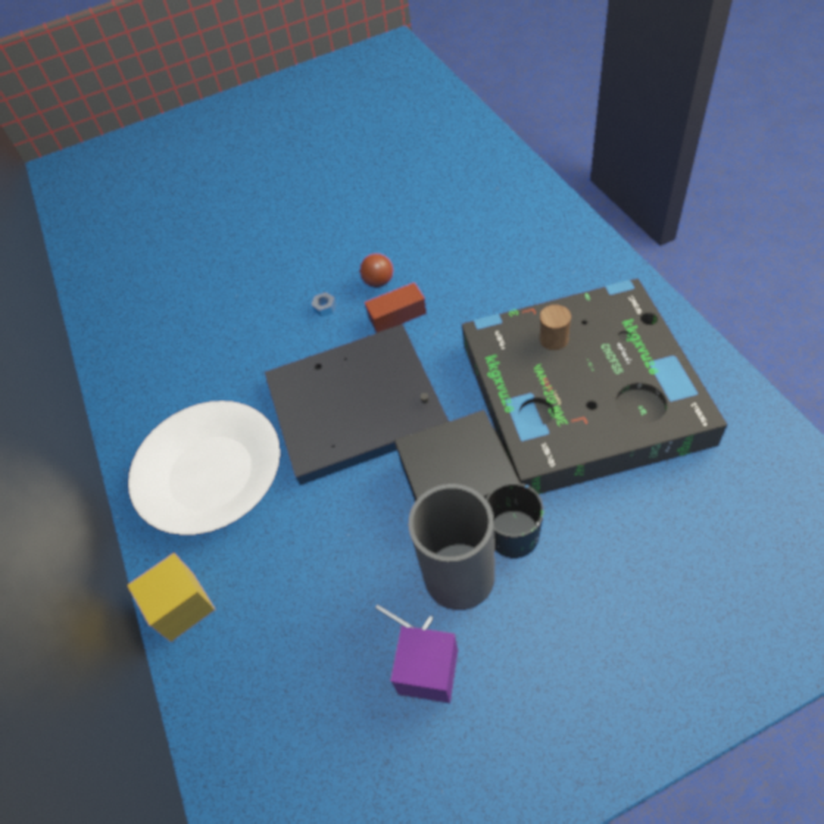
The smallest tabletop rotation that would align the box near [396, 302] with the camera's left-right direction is 24°.
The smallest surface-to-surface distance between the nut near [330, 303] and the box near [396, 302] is 46 mm.
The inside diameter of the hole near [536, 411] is 36 mm.
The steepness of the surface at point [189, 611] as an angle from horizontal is 90°.
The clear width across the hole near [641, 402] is 50 mm.
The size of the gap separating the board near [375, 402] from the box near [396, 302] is 14 mm.
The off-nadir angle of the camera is 36°.
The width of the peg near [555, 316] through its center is 31 mm.
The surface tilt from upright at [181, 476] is 90°.
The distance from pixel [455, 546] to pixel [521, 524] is 68 mm.
